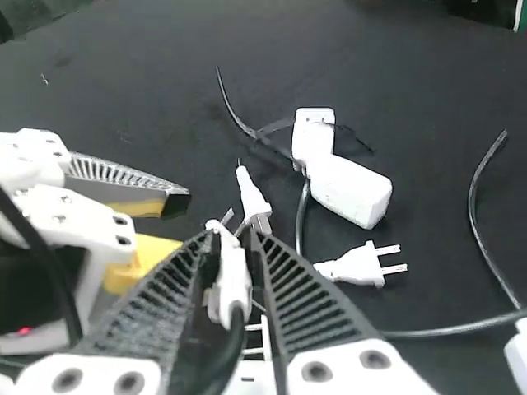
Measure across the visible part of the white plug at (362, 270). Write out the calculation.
Actual span ≈ 2.2 cm
Opposite edges: (353, 249), (369, 284)
Span in pixels = √((369 − 353)² + (284 − 249)²) = 38 px
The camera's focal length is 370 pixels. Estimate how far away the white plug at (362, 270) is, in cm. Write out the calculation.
Depth = focal length × actual span / span in pixels = 370 × 2.2 / 38 = 21.4 cm
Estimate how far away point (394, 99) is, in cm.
32.1
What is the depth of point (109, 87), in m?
0.401
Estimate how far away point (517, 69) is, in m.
0.322
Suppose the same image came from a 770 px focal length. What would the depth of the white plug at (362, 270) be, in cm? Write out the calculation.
Depth = focal length × actual span / span in pixels = 770 × 2.2 / 38 = 44.6 cm
